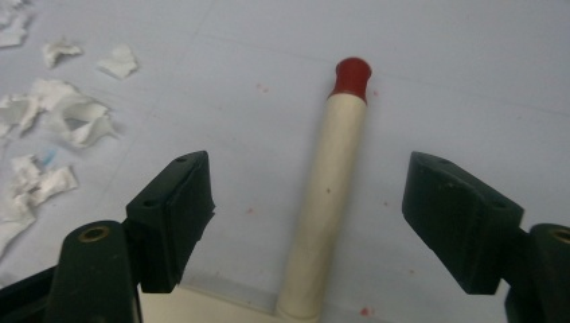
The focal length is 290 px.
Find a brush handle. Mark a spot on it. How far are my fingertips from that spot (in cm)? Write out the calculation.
Where the fingertips would meet: pixel (307, 178), depth ≈ 11.2 cm
Brush handle: pixel (330, 195), depth ≈ 14.7 cm
Ahead = object depth − fingertip depth = 14.7 − 11.2 = 3.5 cm
Right of the fingertips ≈ 1.4 cm
Down from the fingertips ≈ 1.1 cm
Straight-line distance = √(ahead² + right² + down²) = √(3.5² + 1.4² + 1.1²) = 3.9 cm
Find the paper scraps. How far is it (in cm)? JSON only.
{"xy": [61, 127], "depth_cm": 18.5}
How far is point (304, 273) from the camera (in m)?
0.13
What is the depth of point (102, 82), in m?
0.20
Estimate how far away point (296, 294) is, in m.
0.13
